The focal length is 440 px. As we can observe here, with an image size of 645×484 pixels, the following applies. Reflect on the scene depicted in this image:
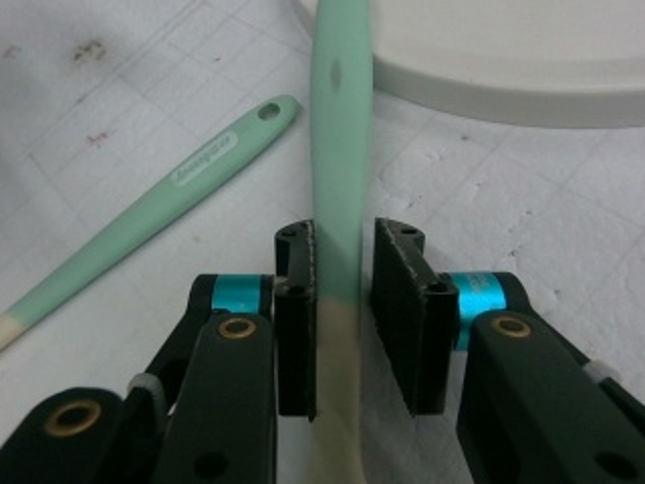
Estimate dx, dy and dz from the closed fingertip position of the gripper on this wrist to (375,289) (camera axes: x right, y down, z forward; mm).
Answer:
(8, 4, -20)

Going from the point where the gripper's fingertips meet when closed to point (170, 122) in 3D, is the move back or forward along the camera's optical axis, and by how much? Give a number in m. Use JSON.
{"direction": "forward", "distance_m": 0.042}

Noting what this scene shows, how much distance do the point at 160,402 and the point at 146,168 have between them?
0.342 ft

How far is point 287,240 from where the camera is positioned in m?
0.088

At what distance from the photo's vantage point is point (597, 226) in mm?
104

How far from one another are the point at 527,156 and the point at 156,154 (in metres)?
0.116

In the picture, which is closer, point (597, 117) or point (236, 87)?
point (597, 117)

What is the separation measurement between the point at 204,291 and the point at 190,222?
0.056 meters

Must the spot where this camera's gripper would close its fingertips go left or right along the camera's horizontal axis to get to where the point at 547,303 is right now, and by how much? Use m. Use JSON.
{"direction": "right", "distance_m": 0.046}

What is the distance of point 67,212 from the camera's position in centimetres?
14.7

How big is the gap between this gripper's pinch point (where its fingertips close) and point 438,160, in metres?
0.041

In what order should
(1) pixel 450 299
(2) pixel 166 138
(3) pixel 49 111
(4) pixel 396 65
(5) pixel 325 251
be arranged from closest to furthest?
(1) pixel 450 299, (5) pixel 325 251, (4) pixel 396 65, (2) pixel 166 138, (3) pixel 49 111

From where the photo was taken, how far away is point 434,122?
127mm

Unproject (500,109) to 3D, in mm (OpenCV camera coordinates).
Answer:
(47, -35, 118)

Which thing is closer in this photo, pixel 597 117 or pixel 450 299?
pixel 450 299

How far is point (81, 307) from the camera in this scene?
0.129 meters

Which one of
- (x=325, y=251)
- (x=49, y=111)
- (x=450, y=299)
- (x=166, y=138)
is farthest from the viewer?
(x=49, y=111)

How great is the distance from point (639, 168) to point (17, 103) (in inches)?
8.94

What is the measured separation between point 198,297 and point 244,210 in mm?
53

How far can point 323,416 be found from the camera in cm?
8.7

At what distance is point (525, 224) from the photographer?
108mm

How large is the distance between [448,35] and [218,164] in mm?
76

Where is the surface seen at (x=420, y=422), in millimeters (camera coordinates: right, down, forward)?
(21, 39, 95)

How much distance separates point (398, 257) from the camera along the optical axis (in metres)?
0.081

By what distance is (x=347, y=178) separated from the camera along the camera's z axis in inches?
3.94

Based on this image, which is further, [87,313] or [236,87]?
[236,87]

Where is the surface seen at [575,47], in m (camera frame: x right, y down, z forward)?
(0.064, -0.049, 0.113)
